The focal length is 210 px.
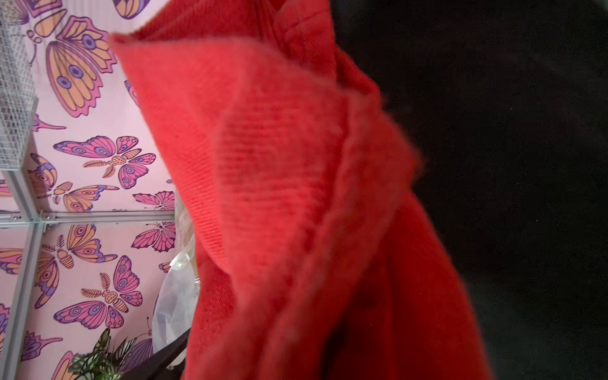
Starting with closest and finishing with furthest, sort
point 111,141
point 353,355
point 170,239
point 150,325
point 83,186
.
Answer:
point 353,355 < point 111,141 < point 83,186 < point 150,325 < point 170,239

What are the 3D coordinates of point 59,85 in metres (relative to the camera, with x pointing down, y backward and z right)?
(-0.182, -0.414, -0.467)

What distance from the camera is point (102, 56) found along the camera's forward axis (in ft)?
1.30

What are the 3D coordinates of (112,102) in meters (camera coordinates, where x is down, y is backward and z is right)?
(-0.173, -0.470, -0.411)

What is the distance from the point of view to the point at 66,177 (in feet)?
1.98

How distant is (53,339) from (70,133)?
540mm

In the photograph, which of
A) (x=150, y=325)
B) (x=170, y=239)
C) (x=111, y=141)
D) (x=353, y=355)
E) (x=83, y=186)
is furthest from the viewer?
(x=170, y=239)

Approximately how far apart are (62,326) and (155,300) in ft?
0.73

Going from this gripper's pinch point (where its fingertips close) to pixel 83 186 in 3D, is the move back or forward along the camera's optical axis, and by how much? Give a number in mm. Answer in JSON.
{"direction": "forward", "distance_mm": 554}

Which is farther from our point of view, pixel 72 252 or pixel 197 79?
pixel 72 252

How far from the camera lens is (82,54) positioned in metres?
0.39

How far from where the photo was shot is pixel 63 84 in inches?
16.34

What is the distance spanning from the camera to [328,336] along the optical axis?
6.6 centimetres

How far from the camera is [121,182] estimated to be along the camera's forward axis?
682 millimetres

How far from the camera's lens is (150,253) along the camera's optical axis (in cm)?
82.2

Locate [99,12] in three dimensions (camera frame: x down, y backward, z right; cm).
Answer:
(-26.3, -34.6, -32.5)

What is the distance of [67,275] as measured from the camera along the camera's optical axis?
0.67 meters

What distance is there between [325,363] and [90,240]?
99.9cm

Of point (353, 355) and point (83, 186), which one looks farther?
point (83, 186)

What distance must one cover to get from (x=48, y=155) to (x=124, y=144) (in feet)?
0.54

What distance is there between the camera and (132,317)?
27.89 inches

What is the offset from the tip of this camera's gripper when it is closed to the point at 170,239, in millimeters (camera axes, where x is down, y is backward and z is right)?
(157, -792, -532)

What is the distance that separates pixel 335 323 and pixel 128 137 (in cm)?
68.8

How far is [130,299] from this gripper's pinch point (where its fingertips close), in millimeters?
906

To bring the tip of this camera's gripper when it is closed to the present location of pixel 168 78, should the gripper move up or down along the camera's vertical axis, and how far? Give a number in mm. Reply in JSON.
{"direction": "up", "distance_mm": 84}

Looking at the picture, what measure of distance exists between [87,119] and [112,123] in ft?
0.14

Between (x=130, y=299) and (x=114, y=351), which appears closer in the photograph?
(x=114, y=351)
